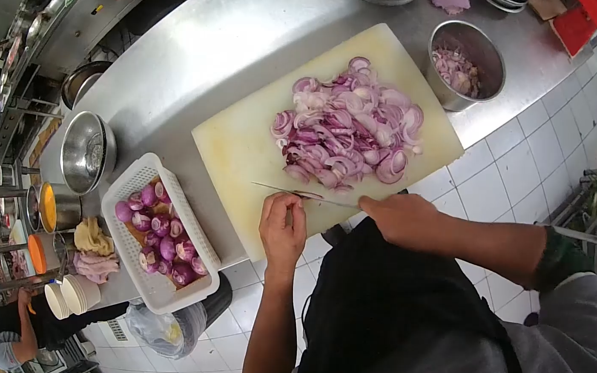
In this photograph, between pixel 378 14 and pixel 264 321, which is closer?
pixel 264 321

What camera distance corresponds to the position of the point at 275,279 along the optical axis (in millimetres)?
423

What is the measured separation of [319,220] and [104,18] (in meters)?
1.907

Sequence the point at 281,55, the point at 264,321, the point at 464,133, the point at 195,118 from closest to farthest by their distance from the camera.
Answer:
the point at 264,321 → the point at 464,133 → the point at 281,55 → the point at 195,118

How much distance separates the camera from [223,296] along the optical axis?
1396 mm

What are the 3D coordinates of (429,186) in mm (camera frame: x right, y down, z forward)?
(706, 11, 1296)

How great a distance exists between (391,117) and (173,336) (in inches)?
50.25

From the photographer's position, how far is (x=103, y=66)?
91.2cm

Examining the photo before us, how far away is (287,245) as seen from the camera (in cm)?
41.6

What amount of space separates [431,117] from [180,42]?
0.630 m

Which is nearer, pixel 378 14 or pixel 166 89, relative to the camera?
pixel 378 14

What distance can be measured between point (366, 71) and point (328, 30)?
0.162 m

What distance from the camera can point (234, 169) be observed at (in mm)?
498

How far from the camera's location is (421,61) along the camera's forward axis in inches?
18.23

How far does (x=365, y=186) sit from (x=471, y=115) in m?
0.279

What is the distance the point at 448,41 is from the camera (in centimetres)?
42.8

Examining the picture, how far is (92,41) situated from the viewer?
4.165 feet

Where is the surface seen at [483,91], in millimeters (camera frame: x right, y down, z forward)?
(394, -191, 425)

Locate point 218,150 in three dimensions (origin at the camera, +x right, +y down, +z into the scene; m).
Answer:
(-0.161, -0.071, 0.506)

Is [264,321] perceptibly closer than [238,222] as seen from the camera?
Yes

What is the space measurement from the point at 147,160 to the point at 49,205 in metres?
0.581

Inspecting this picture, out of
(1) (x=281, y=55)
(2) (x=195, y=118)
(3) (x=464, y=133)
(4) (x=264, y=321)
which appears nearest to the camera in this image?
(4) (x=264, y=321)

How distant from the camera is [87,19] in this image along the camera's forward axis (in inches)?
40.55
